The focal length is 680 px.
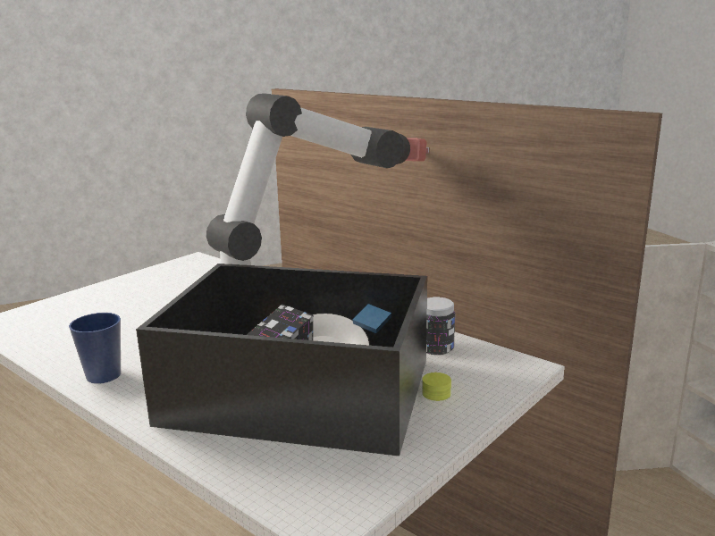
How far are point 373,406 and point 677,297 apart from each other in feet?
5.174

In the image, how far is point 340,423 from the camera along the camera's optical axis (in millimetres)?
993

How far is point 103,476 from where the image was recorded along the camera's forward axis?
242.5cm

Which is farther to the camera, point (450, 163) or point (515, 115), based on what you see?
point (450, 163)

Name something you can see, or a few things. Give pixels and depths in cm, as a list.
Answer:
- cup (98,346): 117.7 cm
- cylinder (436,386): 112.2 cm
- tile (372,318): 118.5 cm
- jar (440,326): 126.0 cm

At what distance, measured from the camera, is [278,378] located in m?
0.990

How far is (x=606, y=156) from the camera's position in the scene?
4.619 feet

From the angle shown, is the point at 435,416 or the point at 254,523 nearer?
the point at 254,523

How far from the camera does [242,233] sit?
1.357 metres

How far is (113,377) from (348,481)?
1.703ft

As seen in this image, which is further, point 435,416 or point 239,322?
point 239,322

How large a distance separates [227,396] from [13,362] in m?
0.538

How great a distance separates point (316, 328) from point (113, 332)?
14.00 inches

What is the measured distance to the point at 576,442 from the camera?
1.642 metres

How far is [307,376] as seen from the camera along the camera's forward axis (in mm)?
978

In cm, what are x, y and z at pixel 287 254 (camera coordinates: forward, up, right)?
(215.5, 4.4, -22.3)

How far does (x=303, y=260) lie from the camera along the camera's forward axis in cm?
211.3

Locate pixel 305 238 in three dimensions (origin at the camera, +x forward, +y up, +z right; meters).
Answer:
(2.080, 0.092, -0.160)
